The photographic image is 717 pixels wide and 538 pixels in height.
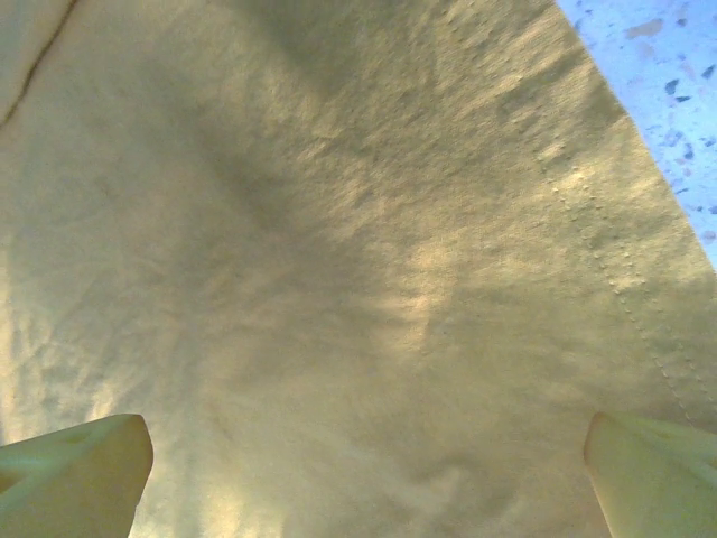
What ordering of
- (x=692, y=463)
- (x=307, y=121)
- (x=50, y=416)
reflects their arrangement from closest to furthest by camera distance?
(x=692, y=463) → (x=307, y=121) → (x=50, y=416)

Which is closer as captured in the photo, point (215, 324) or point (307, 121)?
point (307, 121)

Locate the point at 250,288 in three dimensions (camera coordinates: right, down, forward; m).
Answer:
(-0.039, 0.005, 0.157)

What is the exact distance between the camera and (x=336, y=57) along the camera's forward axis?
4.99 inches

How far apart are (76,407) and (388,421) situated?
161 millimetres

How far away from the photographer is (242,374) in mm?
168

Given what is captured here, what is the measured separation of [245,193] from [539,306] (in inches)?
3.92

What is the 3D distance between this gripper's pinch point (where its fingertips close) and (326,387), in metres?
0.063

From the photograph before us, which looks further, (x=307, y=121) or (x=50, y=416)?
(x=50, y=416)

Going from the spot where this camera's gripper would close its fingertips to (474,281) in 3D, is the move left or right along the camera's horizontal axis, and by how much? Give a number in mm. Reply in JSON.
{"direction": "right", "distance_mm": 32}

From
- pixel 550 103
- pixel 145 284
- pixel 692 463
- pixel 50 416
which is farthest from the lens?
pixel 50 416

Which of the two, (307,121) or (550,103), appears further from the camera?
(307,121)

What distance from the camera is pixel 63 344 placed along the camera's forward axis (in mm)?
203

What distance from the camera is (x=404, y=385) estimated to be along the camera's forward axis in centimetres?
14.3

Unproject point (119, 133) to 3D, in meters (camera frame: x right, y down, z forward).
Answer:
(-0.090, -0.052, 0.162)

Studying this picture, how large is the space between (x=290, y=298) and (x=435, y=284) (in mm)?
51

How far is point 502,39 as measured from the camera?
4.36 inches

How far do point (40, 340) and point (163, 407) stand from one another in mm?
76

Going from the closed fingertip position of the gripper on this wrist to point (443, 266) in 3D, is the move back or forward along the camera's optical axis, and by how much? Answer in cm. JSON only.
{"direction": "forward", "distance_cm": 3.7}

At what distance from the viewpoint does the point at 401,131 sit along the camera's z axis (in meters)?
0.125

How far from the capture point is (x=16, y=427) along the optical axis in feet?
0.769

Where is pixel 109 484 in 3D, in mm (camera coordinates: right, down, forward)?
(-47, 39, 81)

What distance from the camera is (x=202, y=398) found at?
17.9 centimetres

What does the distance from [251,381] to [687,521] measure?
13.6cm

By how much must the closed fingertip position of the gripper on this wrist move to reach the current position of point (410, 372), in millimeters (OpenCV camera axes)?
(15, -3, 49)

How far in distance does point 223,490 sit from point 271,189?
0.131 metres

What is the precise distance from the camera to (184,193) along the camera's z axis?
0.517 ft
